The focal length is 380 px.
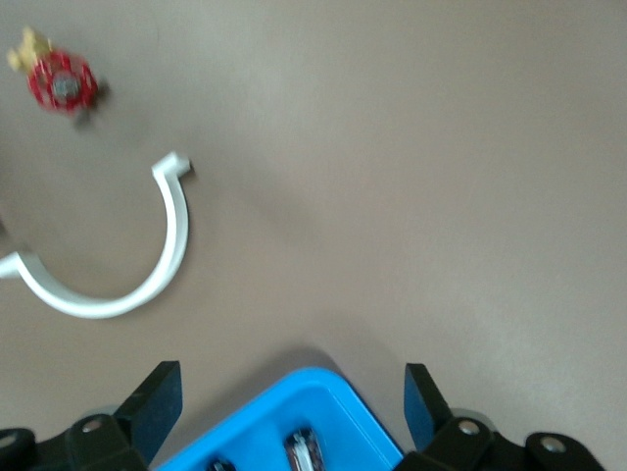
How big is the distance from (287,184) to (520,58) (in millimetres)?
221

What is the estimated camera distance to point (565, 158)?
31.3 centimetres

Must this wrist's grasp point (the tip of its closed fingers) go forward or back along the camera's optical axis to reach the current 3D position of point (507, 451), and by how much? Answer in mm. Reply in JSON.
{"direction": "back", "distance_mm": 63}

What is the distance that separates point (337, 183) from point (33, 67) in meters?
0.26

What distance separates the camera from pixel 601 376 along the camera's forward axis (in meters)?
0.32

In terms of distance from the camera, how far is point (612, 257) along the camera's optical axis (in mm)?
314

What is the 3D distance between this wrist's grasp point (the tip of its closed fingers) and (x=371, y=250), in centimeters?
18.5

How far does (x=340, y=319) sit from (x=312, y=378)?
0.06 meters

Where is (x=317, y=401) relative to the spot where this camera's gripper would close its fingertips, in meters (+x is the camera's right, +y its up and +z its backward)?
(0.011, -0.083, -0.176)

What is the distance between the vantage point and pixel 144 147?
1.130ft

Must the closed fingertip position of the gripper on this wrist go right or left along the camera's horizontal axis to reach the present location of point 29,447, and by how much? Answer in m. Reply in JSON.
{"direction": "left", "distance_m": 0.064}

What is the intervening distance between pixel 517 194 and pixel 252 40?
264mm

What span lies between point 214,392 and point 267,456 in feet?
0.25

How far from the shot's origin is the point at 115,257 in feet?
1.16

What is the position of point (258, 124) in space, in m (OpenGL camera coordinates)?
(-0.052, 0.102, -0.334)

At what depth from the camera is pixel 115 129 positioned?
1.135 ft

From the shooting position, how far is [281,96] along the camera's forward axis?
33.1 centimetres

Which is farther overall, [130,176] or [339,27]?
[130,176]

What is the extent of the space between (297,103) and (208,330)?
219 millimetres

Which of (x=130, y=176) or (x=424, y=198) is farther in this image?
(x=130, y=176)

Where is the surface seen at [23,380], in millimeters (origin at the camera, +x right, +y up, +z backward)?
(-287, -137, -368)

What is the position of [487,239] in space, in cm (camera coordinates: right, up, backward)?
(14.5, 0.0, -32.2)

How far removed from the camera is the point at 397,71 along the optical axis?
1.054ft

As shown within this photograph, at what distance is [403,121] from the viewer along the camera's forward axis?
323 millimetres
